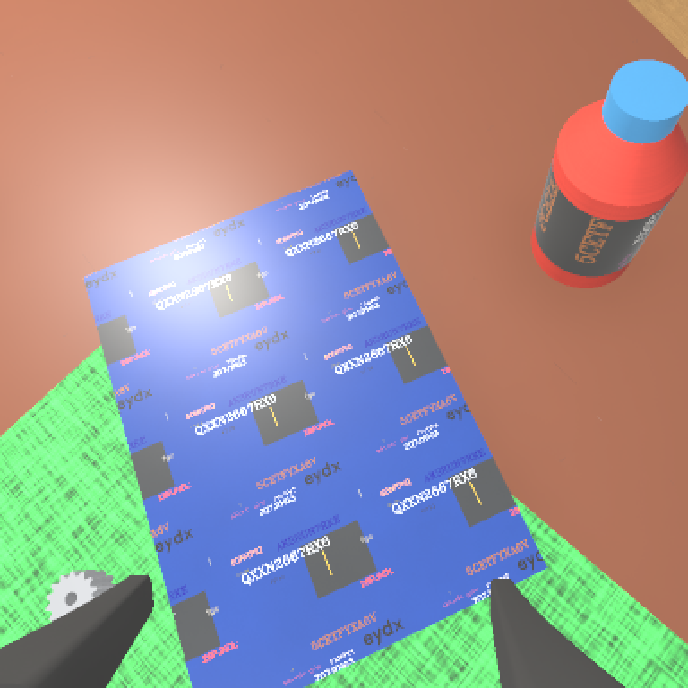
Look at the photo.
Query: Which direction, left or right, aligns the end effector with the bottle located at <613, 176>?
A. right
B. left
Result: A
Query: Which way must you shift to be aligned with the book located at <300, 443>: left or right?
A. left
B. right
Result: A
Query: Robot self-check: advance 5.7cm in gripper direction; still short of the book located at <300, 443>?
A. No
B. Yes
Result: B
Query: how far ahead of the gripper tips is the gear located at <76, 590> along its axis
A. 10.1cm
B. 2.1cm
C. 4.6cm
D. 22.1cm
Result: A
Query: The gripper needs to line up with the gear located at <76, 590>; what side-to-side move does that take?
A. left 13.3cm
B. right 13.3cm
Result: A
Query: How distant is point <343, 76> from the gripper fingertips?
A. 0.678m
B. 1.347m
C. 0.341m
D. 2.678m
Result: C
